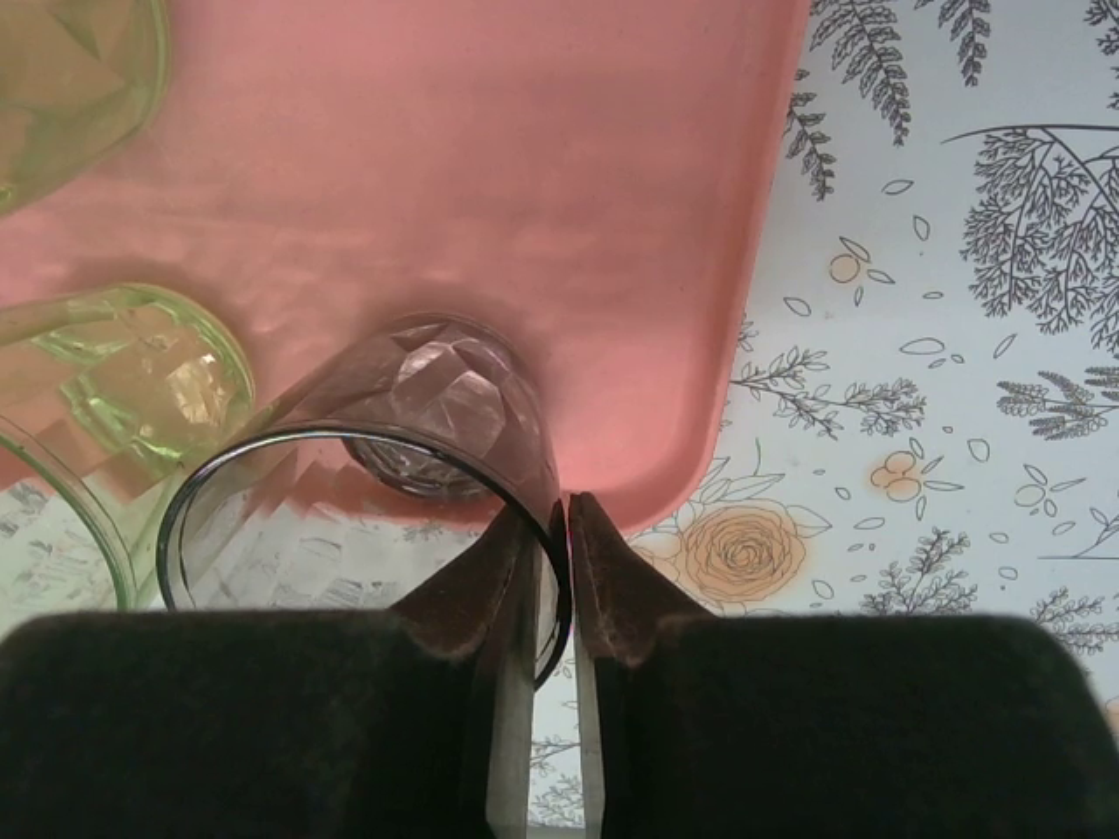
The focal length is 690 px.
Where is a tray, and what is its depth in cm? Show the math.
Position in the image: (523, 175)
Edges: (135, 138), (750, 272)
Apparent span = sqrt((750 - 135)**2 + (272 - 138)**2) = 629 px
Actual span ~ 14.9 cm
Distance = focal length * actual span / apparent span = 690 * 14.9 / 629 = 16.3 cm
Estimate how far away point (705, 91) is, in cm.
15.1
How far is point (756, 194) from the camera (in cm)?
15.7
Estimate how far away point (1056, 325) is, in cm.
17.6
